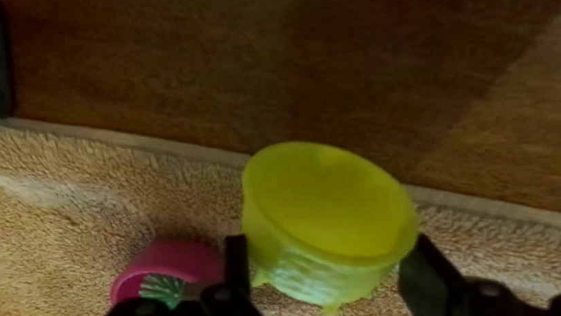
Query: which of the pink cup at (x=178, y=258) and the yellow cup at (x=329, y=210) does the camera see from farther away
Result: That's the pink cup.
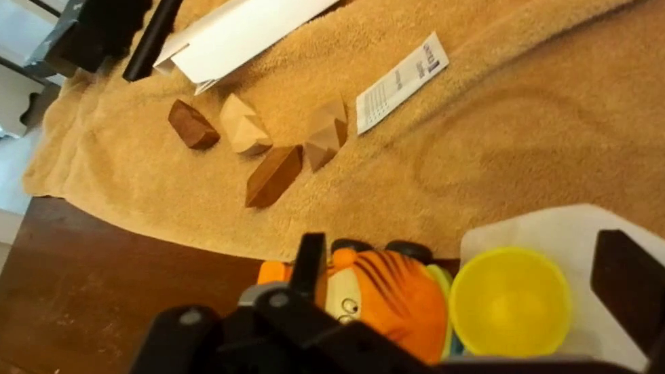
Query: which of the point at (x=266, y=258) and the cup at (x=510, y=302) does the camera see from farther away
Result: That's the point at (x=266, y=258).
